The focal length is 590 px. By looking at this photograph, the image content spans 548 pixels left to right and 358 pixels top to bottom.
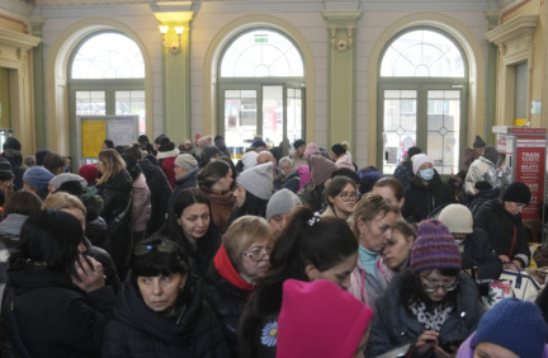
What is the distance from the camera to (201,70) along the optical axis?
11.8 meters

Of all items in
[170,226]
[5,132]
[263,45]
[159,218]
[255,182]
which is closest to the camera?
[170,226]

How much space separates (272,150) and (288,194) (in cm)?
574

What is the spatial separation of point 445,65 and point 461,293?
10.3 meters

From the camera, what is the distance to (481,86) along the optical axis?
36.8ft

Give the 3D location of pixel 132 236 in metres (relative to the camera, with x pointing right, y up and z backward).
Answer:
(-1.37, -0.56, -5.79)

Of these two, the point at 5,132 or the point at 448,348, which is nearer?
the point at 448,348

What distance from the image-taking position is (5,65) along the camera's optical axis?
11282mm

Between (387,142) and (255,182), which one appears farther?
(387,142)

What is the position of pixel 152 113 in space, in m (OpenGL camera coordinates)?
(-2.45, 1.32, -12.10)

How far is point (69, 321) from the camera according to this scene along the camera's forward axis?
2.25 metres

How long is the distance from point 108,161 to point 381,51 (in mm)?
7491

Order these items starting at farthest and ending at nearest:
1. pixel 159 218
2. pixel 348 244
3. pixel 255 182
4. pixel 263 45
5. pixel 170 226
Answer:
1. pixel 263 45
2. pixel 159 218
3. pixel 255 182
4. pixel 170 226
5. pixel 348 244

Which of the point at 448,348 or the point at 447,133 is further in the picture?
the point at 447,133

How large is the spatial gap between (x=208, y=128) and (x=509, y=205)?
27.5ft

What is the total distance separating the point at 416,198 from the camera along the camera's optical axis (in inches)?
231

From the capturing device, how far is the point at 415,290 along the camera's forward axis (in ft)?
7.65

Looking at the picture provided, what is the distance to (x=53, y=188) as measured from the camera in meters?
4.44

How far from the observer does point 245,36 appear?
39.8ft

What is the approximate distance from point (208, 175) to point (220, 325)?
206 cm

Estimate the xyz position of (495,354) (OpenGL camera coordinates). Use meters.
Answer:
(0.65, -0.52, -1.71)

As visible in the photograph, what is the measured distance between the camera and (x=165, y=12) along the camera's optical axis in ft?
38.1

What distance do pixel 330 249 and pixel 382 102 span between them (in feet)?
33.0
